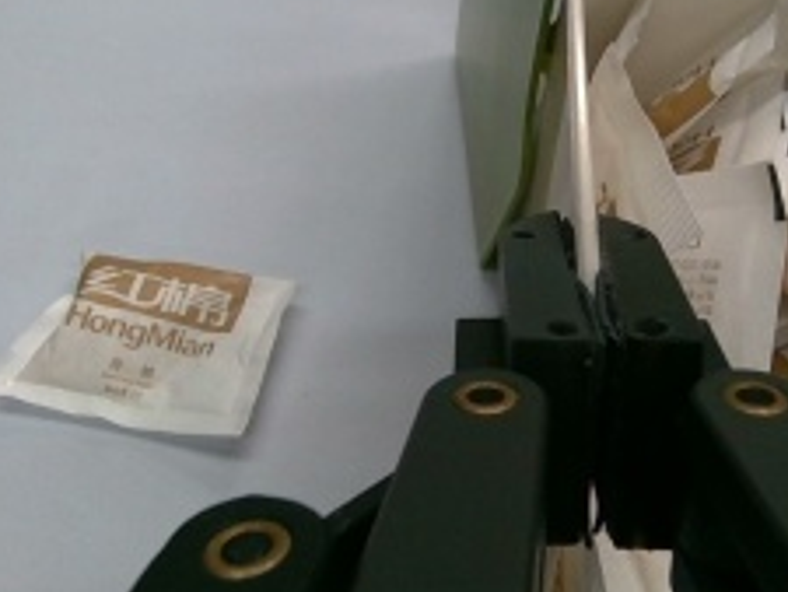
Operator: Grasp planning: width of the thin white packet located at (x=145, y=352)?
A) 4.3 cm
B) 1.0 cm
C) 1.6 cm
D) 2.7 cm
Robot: A)
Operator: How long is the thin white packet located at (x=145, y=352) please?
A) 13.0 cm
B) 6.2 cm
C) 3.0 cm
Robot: B)
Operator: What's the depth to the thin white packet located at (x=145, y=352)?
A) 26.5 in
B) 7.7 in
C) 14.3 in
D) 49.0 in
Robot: B)
